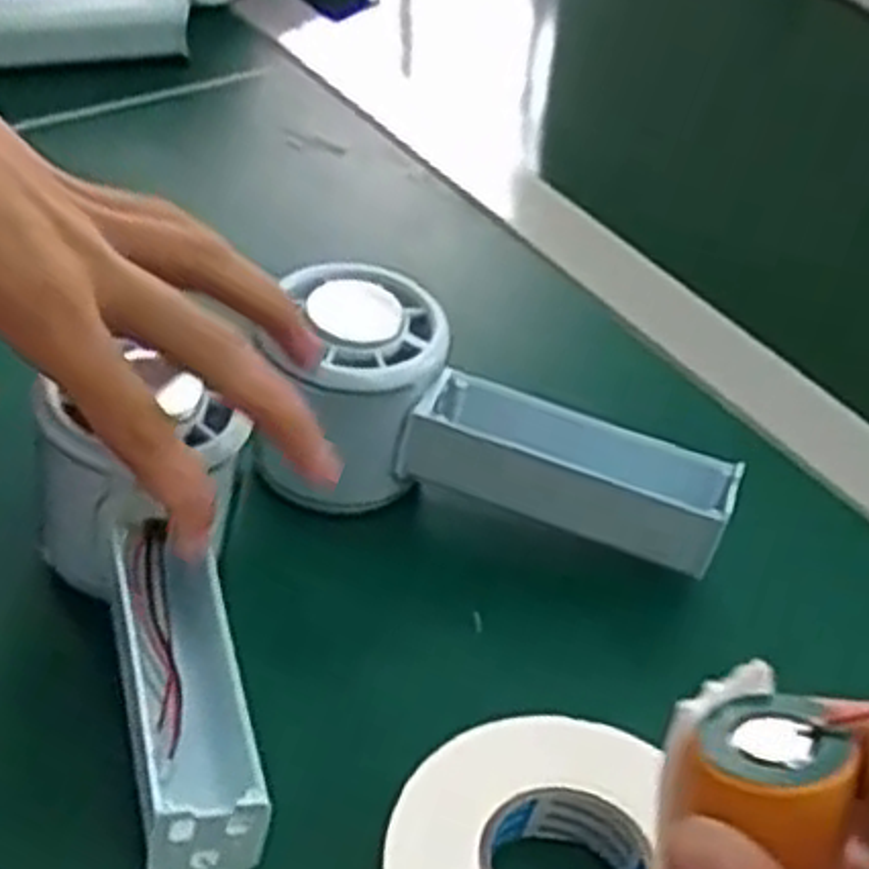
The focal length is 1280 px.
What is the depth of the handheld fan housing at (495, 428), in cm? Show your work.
Opposite edges: (297, 387), (744, 465)
Actual size ≈ 14.0 cm
Size in pixels = √((744 - 297)² + (465 - 387)²) = 454 px
Distance from the camera = focal length · actual size / size in pixels = 1280 · 14.0 / 454 = 39.5 cm
